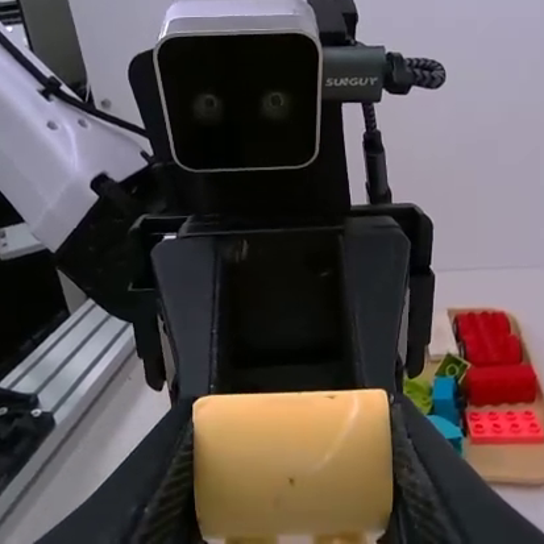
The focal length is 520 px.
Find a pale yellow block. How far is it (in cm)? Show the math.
Location: (289, 464)
Opposite edges: (194, 467), (390, 460)
Apparent size = sqrt((390 - 194)^2 + (467 - 460)^2) = 196 px
True size: about 3.0 cm
Distance = focal length * true size / apparent size = 520 * 3.0 / 196 = 8.0 cm
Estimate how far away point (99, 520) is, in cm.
5.6
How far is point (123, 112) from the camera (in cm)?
78.7
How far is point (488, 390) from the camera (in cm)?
50.4
